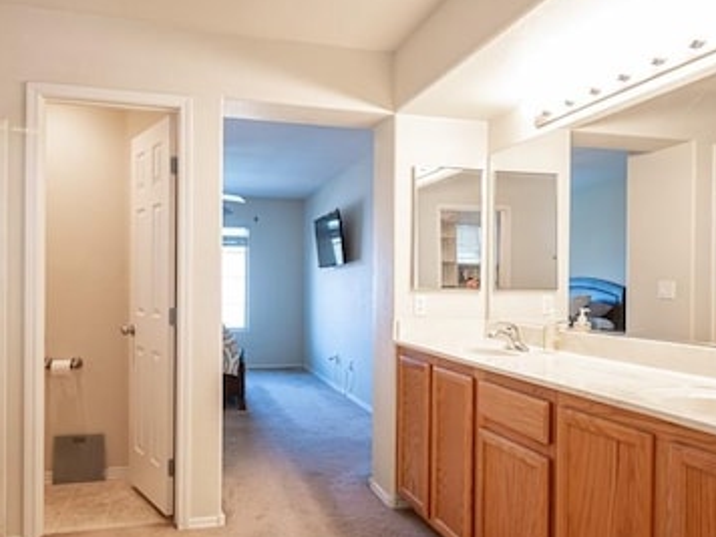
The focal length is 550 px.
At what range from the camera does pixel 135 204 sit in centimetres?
326

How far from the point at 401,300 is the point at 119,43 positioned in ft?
6.38

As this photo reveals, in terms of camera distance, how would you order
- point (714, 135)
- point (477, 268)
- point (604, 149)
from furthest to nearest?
point (477, 268), point (604, 149), point (714, 135)

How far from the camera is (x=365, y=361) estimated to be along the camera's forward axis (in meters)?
5.45

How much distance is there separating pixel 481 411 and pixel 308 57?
1999 millimetres

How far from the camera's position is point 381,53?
122 inches

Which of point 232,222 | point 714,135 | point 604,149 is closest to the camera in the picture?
point 714,135

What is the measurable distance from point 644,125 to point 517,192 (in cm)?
81

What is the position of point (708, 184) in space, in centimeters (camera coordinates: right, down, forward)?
(124, -29, 207)

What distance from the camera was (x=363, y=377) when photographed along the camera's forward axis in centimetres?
550

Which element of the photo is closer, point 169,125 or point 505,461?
point 505,461

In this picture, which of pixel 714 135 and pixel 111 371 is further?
pixel 111 371

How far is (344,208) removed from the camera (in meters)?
6.27

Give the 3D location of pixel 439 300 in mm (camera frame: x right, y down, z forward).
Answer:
(442, 185, 3105)

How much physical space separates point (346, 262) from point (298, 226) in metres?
2.19

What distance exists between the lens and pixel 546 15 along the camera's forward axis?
202cm

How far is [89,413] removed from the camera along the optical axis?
333cm

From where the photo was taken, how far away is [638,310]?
2333mm

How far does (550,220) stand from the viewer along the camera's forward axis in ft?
9.47

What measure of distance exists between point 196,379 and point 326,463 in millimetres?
1399

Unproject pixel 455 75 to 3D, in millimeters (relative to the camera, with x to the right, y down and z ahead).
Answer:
(429, -865, 2548)

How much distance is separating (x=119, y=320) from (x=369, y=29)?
230 cm
